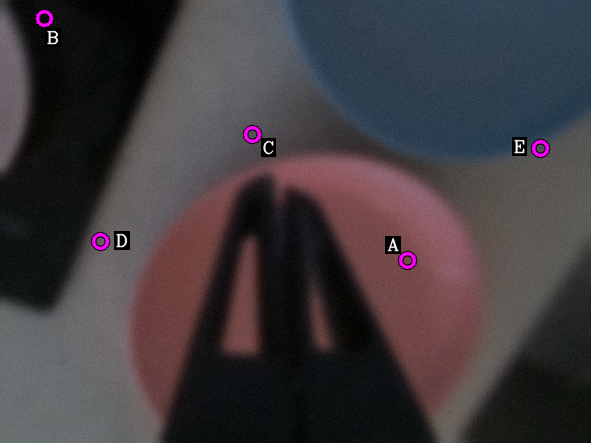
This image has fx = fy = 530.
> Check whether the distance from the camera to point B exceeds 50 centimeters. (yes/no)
No
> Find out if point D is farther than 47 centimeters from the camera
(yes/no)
No
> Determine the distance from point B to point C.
12.1 centimeters
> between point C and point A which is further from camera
Point A
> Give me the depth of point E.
33.7 centimeters
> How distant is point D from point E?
26.5 centimeters
